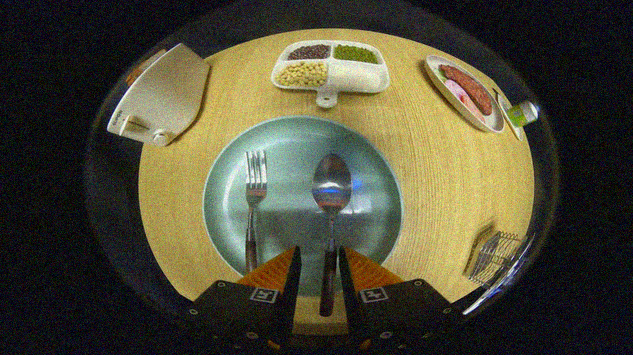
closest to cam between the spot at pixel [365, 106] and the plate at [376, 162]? plate at [376, 162]
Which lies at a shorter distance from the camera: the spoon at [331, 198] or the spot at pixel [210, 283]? spoon at [331, 198]
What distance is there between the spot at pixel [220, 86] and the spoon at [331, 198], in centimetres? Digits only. 28.5
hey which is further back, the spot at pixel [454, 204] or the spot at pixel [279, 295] spot at pixel [454, 204]
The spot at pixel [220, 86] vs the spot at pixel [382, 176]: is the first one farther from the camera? Yes
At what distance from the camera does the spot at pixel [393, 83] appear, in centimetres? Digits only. 17.5
